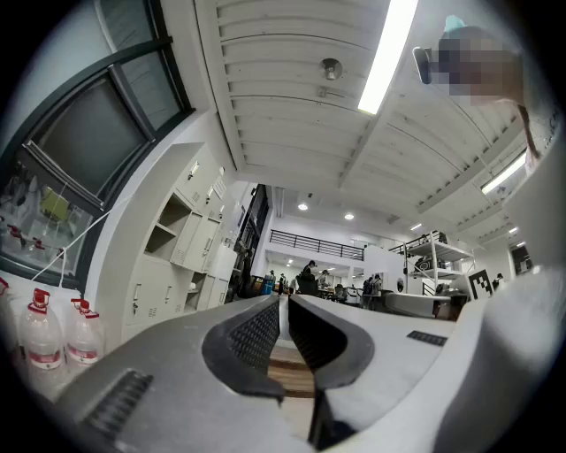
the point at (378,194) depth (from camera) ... 230.0 centimeters.
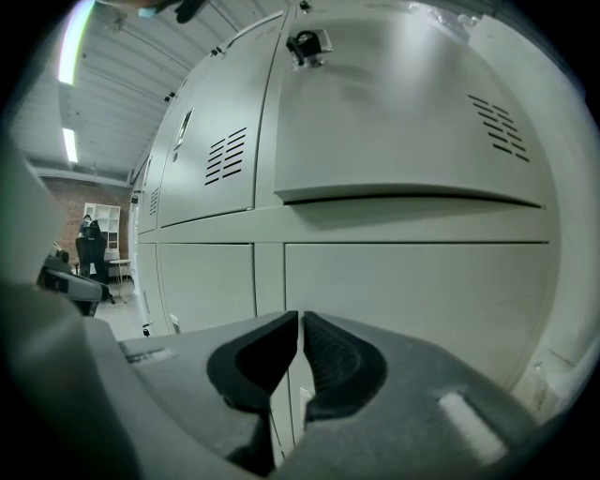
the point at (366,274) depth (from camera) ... 9.2 centimeters.
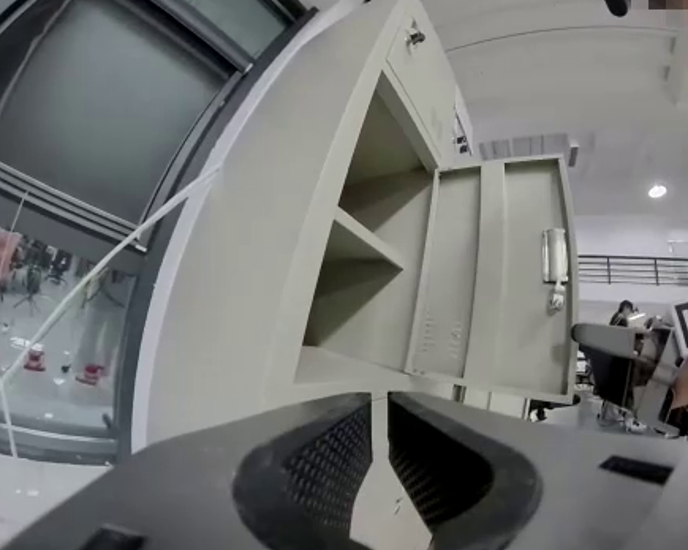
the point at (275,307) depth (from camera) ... 19.7 centimeters.
